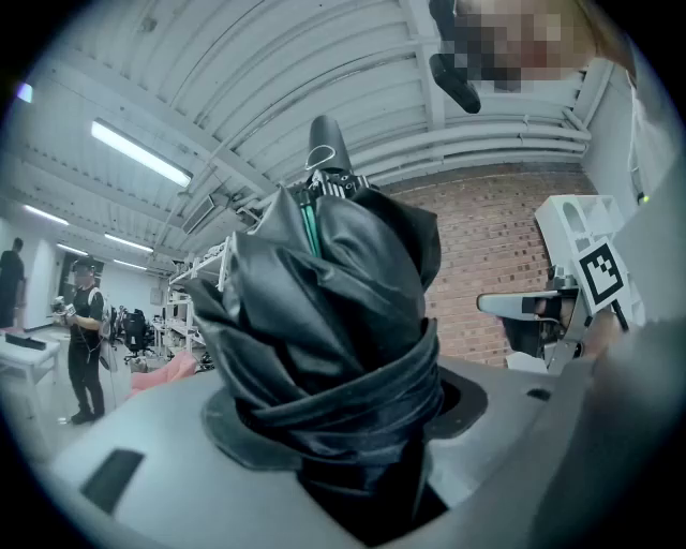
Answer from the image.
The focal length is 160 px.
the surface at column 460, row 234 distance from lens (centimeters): 114.8
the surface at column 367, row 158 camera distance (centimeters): 116.5
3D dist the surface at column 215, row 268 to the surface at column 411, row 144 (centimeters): 243.0
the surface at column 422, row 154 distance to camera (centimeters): 113.0
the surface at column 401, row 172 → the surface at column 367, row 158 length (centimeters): 37.0
